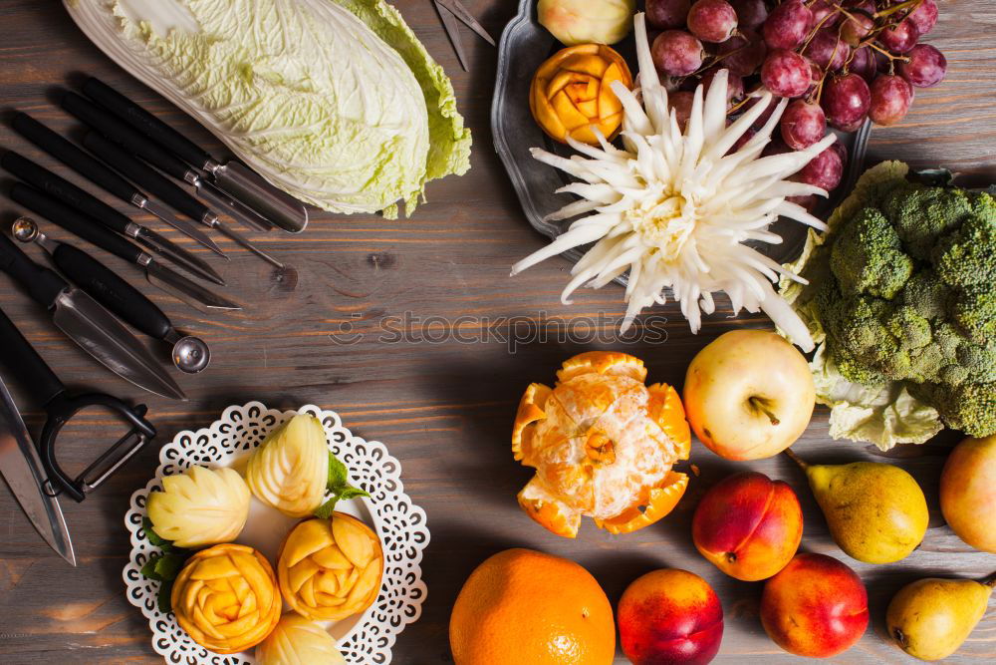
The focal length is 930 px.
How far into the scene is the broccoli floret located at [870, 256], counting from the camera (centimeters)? 52
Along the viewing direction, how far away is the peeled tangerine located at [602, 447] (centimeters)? 51
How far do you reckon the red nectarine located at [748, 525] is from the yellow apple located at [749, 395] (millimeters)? 76
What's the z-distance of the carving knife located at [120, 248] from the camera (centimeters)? 56
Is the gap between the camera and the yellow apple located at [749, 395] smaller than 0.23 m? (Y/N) N
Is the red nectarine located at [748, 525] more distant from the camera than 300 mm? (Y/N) Y
